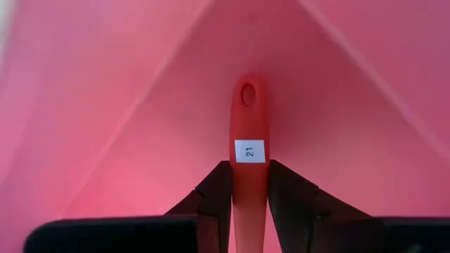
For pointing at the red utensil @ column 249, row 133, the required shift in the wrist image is up.
